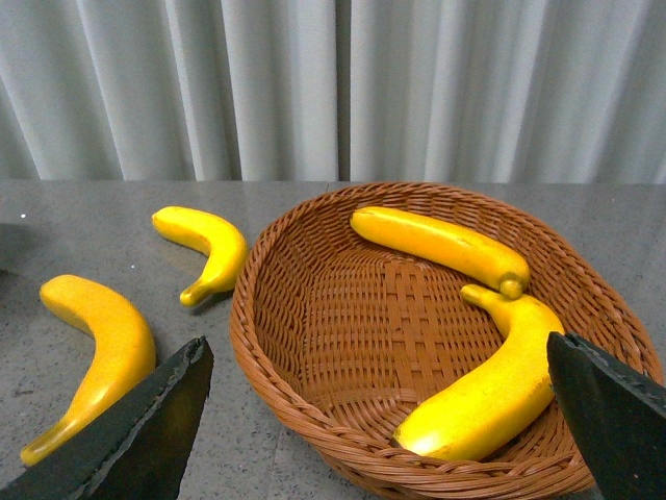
[request] To get to the banana basket at x=352, y=328 in this view, which way must the yellow banana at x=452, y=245 slide, left or right? Return JSON.
[reply] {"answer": "left"}
[request] Starting at the yellow banana in the picture, would you move down or up to reach the banana basket at x=352, y=328? Return JSON.
[reply] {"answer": "down"}
[request] Does a forward translation of 0.09 metres carry the gripper's fingertips past the point level with the banana basket at x=352, y=328? Return JSON.
[reply] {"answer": false}
